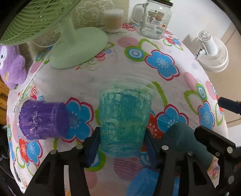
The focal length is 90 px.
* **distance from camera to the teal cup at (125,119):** 9.0 centimetres.
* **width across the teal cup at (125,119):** 5.8 centimetres.
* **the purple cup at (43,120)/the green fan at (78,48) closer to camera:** The purple cup.
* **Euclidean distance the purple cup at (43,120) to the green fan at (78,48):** 17.0 centimetres.
